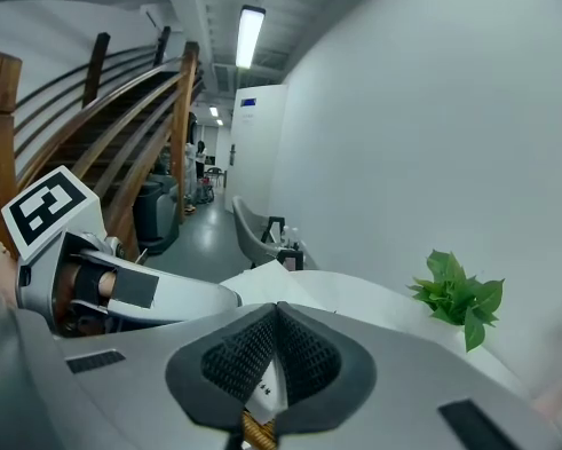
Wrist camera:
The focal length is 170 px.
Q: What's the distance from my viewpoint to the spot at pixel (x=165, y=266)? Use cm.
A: 148.1 cm
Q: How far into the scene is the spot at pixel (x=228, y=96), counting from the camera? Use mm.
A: 3443 mm
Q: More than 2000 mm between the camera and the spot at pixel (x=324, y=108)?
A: no
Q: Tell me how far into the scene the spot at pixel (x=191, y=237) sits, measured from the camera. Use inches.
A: 82.7 in
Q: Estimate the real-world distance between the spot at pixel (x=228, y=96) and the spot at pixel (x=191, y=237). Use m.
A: 3.514 m
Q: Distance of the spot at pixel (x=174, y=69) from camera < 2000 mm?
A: no
